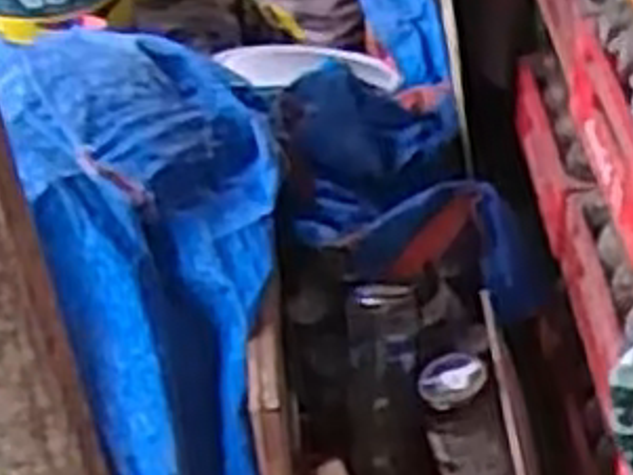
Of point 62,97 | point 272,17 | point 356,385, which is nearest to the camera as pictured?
point 62,97

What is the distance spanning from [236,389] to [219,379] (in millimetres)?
19

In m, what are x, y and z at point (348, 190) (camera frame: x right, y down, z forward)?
(0.040, -0.060, 1.749)

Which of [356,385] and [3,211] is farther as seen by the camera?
[356,385]

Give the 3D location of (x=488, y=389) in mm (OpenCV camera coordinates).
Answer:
(181, 161, 1433)

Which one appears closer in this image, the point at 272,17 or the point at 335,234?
the point at 335,234

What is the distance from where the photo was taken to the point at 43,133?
1.350 meters

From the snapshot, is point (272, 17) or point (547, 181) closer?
point (547, 181)

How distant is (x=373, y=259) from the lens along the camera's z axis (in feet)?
5.373

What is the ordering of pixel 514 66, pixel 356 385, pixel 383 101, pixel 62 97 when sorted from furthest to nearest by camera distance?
pixel 383 101 → pixel 514 66 → pixel 356 385 → pixel 62 97

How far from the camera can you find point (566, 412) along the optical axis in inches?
64.76

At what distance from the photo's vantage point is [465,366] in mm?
1415

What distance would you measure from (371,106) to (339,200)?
0.959 ft

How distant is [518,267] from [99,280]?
54.2 centimetres

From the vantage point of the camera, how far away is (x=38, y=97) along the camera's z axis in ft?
4.468

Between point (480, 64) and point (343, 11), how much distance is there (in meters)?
0.419

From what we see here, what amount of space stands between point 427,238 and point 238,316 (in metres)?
0.328

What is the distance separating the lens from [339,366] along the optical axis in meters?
1.586

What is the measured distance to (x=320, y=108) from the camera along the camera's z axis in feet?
5.939

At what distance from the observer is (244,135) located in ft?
4.849

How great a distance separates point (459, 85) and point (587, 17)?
1.677ft

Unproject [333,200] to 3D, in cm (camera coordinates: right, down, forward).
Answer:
(2.2, -4.6, 173.3)

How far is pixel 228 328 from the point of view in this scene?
135.8 centimetres
